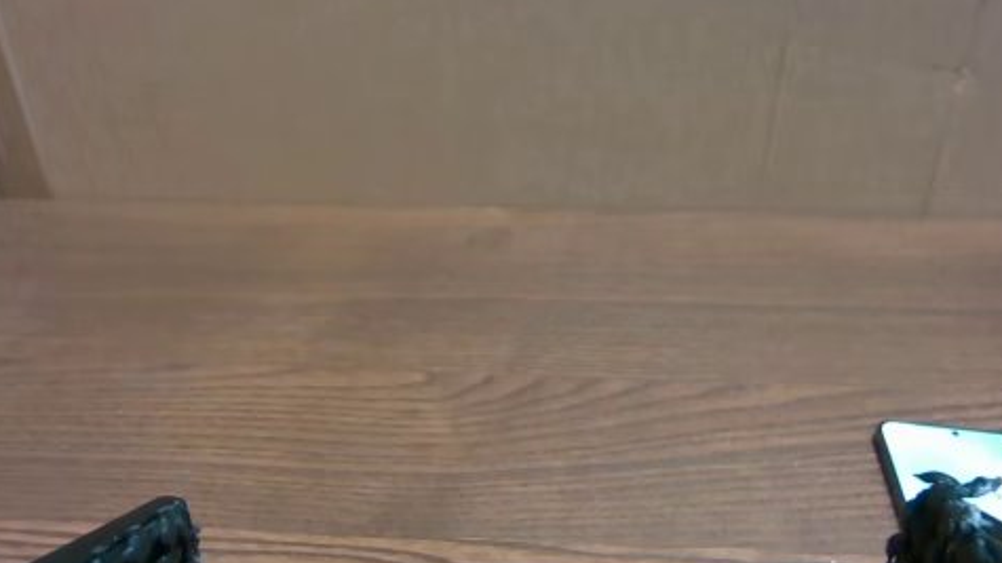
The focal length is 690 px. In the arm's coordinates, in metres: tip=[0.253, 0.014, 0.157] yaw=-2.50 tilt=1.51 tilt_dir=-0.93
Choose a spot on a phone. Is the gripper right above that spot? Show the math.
Phone: at (965, 452)
Going straight down, the gripper lands: below the picture
Error right in the picture ≈ 0.217 m
Error up in the picture ≈ 0.186 m
Picture right, in the arm's axes = (cos(yaw), sin(yaw)) = (cos(-2.50), sin(-2.50)) = (-0.801, -0.598)
Picture up, in the arm's axes = (-sin(yaw), cos(yaw)) = (0.598, -0.801)
Move = error right * picture right + error up * picture up = 0.217 * (-0.801, -0.598) + 0.186 * (0.598, -0.801) = (-0.063, -0.279) m
New position = tip + move = (0.253, 0.014) + (-0.063, -0.279) = (0.190, -0.265) m
Length of the move = sqrt((-0.063)^2 + (-0.279)^2) = 0.286 m
Lined up (within 0.02 m)? 0.286 >= 0.02, so no
